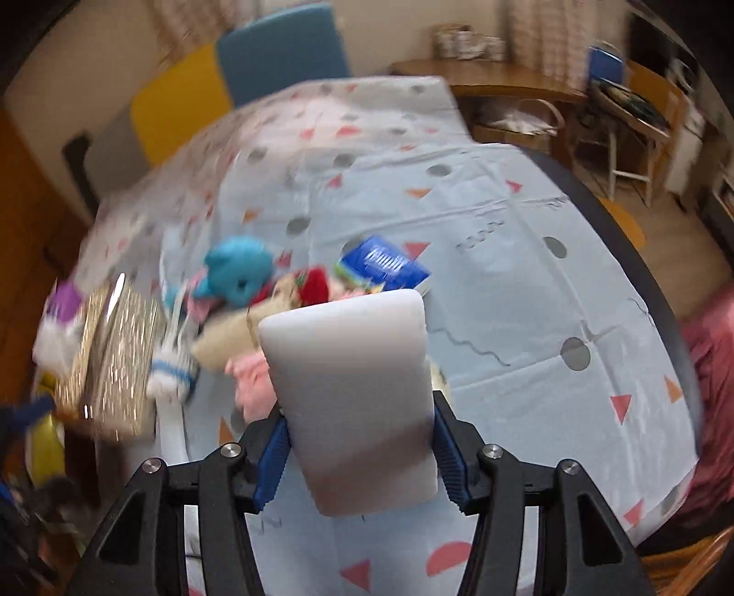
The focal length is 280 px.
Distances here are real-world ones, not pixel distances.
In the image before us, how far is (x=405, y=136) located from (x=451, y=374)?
411 millimetres

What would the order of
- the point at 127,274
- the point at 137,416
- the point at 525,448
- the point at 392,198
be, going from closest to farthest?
the point at 525,448 < the point at 137,416 < the point at 392,198 < the point at 127,274

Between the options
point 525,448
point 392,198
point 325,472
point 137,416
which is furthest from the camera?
point 392,198

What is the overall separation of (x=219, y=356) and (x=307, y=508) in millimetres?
153

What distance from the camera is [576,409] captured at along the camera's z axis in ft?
0.535

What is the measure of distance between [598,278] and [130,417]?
19.55 inches

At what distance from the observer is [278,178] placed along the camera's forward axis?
14.51 inches

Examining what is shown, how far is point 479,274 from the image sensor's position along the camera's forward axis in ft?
0.801

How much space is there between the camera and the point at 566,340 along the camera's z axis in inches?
7.54

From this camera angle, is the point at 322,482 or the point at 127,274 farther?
the point at 127,274

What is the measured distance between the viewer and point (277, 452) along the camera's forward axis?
8.5cm

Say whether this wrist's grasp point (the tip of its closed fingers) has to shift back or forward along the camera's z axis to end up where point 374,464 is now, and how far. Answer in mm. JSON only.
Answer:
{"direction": "back", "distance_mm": 30}

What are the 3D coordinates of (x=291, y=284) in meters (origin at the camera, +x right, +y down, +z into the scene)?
(-0.062, -0.032, 0.245)

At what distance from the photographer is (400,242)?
28.4cm

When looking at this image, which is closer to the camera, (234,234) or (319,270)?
(319,270)

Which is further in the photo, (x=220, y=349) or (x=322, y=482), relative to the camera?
(x=220, y=349)

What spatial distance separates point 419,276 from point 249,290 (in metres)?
0.166

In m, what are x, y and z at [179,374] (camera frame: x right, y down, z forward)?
(-0.174, 0.052, 0.227)

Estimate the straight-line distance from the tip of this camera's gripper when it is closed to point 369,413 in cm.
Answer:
3.6

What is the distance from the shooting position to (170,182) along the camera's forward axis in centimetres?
62.0

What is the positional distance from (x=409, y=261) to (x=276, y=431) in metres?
0.186

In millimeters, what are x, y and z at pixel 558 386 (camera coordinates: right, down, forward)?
(155, 52, 177)

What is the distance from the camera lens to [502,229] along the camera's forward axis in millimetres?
263

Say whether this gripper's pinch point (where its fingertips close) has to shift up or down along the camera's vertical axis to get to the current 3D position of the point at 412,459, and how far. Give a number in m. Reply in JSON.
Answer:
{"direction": "down", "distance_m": 0.019}

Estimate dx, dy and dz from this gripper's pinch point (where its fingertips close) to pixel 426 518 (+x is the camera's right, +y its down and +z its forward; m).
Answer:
(0.044, 0.099, 0.026)

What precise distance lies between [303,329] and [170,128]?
1.059 meters

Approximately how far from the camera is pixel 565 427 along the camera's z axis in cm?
16.0
